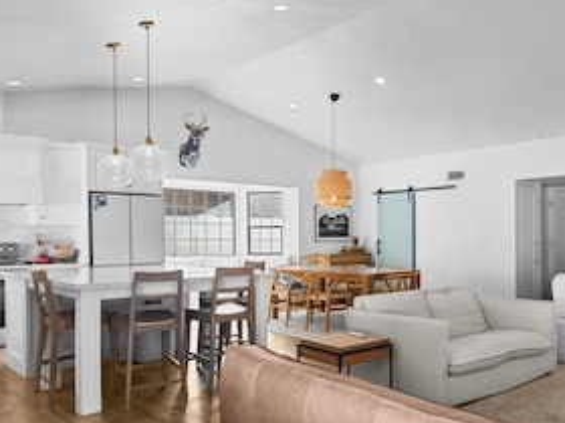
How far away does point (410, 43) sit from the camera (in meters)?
6.36

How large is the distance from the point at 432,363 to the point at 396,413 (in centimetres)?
239

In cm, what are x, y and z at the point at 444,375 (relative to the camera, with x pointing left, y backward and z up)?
(-108, -381, -109)

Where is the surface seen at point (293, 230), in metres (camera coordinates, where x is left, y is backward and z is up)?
(-0.26, -10.22, -0.33)

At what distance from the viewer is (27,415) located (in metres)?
4.32

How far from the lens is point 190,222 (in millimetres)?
9539

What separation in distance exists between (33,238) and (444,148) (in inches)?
227

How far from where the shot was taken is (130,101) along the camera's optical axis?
8.71 metres

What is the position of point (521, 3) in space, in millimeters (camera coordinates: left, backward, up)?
(-2116, -5102, 1842)

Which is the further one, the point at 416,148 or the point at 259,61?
the point at 416,148

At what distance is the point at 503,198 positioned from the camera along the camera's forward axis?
337 inches

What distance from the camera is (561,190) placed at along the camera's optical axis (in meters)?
8.79

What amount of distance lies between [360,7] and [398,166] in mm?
5715

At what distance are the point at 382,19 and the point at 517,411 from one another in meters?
4.05

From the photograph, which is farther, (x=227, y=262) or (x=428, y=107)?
(x=227, y=262)

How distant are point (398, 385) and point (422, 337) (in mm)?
418

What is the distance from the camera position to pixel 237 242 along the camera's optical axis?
391 inches

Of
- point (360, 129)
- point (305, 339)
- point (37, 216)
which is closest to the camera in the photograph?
point (305, 339)

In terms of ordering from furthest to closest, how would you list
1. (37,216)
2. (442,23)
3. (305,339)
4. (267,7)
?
(37,216), (442,23), (267,7), (305,339)

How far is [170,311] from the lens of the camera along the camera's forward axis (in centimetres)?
485

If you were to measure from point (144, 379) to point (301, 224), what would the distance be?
5.42 m

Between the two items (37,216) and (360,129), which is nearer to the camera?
(37,216)

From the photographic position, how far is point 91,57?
620 cm
